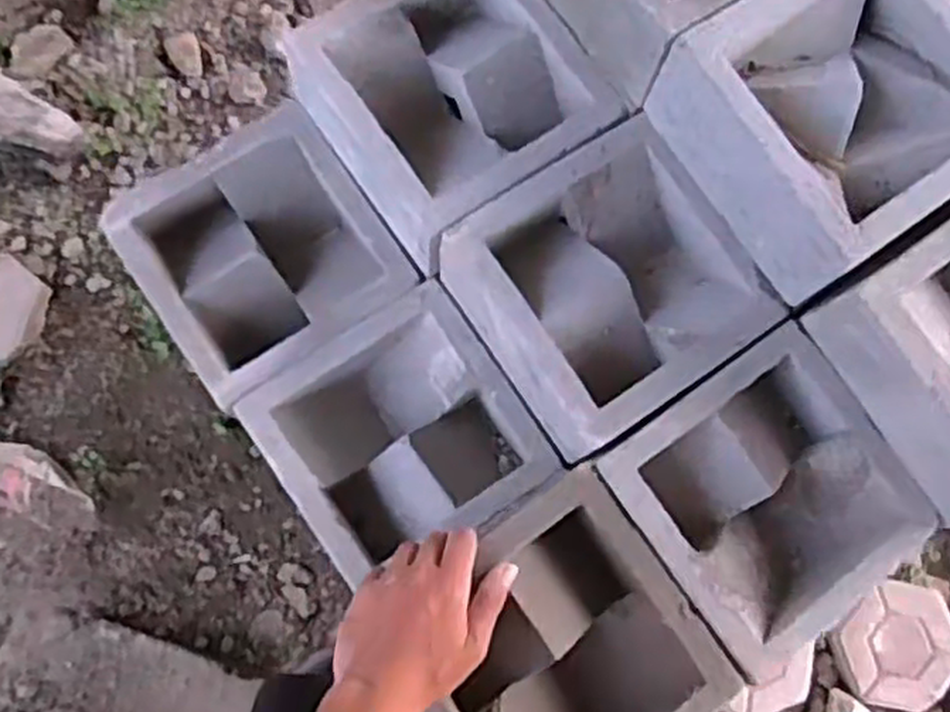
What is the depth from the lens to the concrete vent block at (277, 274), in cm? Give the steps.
Edges: (195, 159), (321, 346)
Actual size across the view ≈ 20.0 cm
Apparent size = √((321 − 195)² + (346 − 159)²) = 225 px
Focal length ≈ 870 px
Depth = focal length × actual size / apparent size = 870 × 20.0 / 225 = 77.3 cm
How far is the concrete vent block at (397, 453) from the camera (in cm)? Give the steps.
Edges: (298, 512), (505, 378)
Actual size across the view ≈ 21.7 cm
Apparent size = √((505 − 298)² + (512 − 378)²) = 247 px
Depth = focal length × actual size / apparent size = 870 × 21.7 / 247 = 76.4 cm
